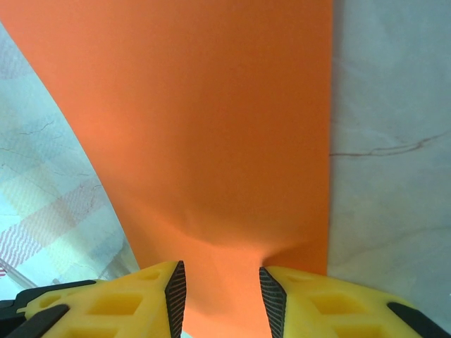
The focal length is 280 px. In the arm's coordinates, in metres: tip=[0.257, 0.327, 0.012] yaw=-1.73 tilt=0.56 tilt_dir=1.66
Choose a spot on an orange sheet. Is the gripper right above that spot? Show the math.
Orange sheet: pixel (193, 101)
Where the gripper would land: (234, 262)
Gap right in the image ≈ -0.012 m
Gap up in the image ≈ 0.057 m
Image right, in the arm's axes = (cos(yaw), sin(yaw)) = (cos(-1.73), sin(-1.73)) = (-0.159, -0.987)
Image up, in the arm's axes = (-sin(yaw), cos(yaw)) = (0.987, -0.159)
Move = gap right × image right + gap up × image up = -0.012 × (-0.159, -0.987) + 0.057 × (0.987, -0.159) = (0.058, 0.003) m
Target = tip + move = (0.257, 0.327) + (0.058, 0.003) = (0.315, 0.330) m
Length of the move = √(0.058² + 0.003²) = 0.058 m
Lined up (within 0.02 m)? 0.058 ≥ 0.02, so no
